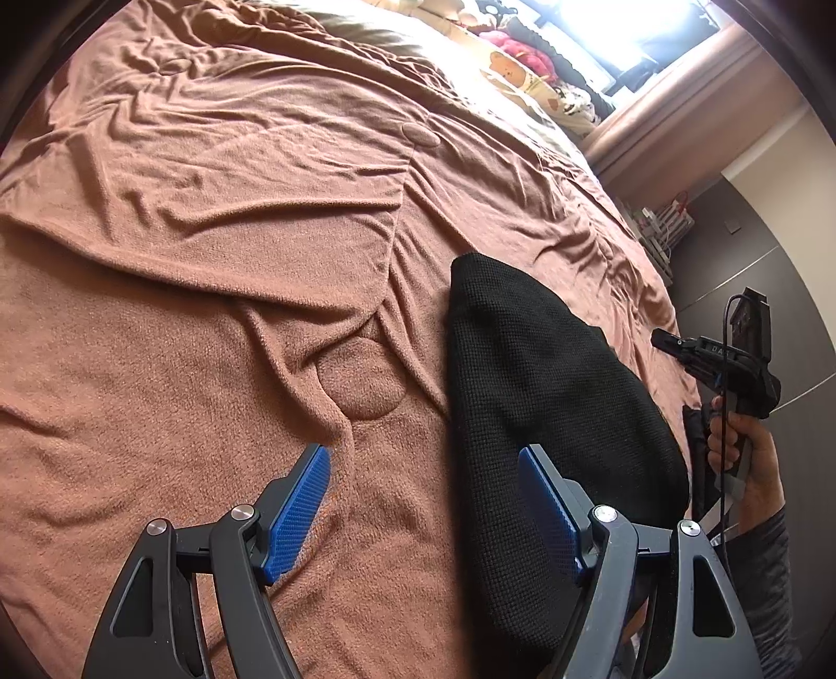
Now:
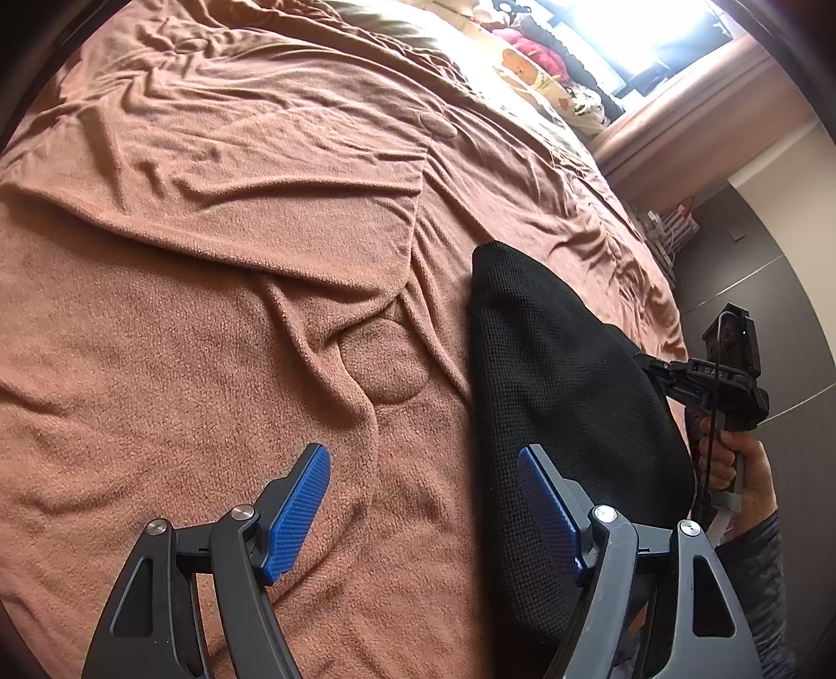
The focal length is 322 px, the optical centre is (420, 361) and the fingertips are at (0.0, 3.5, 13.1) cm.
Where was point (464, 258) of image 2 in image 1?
[443, 270]
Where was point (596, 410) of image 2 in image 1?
[579, 417]
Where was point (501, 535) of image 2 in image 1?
[479, 544]
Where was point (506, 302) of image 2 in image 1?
[482, 313]
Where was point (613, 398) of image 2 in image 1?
[597, 403]
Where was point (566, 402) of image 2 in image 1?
[546, 411]
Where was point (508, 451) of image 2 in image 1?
[485, 462]
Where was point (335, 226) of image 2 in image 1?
[313, 247]
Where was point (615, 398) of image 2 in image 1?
[599, 403]
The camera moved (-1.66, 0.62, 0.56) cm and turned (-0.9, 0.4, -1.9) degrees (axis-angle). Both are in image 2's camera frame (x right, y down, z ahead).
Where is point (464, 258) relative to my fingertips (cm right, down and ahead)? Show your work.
In image 1: (443, 270)
Lens distortion: small
Without the rotation = (443, 270) rotated by (0.9, -0.4, 1.9) degrees = (444, 265)
Parallax in x = 444 - 464 = -20 px
Pixels from centre = 444 - 420 = 24 px
Depth = (focal length * move right - pixels from centre * move ahead) / parallax = (322 * (-1.66) - 24 * 0.56) / (-20) = (-534.52 - 13.44) / (-20) = -547.96 / (-20) = 27.4 cm
Right of the camera ≈ 3.9 cm
Down from the camera ≈ -9.2 cm
From the fingertips = (right, down, depth) - fingertips = (3.9, -9.2, 27.4) - (0.0, 3.5, 13.1) = (3.9, -12.7, 14.3) cm
Would the fingertips close on that exact spot? no
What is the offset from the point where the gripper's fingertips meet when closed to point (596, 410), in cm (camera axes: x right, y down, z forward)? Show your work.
In image 1: (579, 417)
Lens distortion: too large to triangulate
Estimated depth ≈ 21.3 cm
Right of the camera ≈ 13.2 cm
Down from the camera ≈ 3.7 cm
From the fingertips = (right, down, depth) - fingertips = (13.2, 3.7, 21.3) - (0.0, 3.5, 13.1) = (13.2, 0.2, 8.2) cm
Would the fingertips close on that exact spot? no
